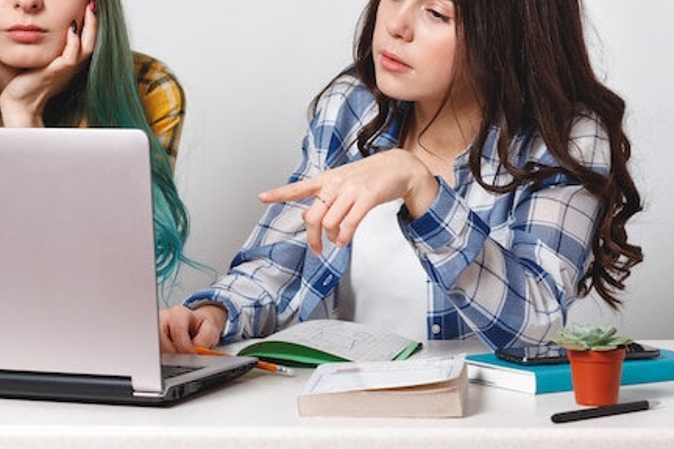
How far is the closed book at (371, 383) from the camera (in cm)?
232.6
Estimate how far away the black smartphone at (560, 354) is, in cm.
255.5
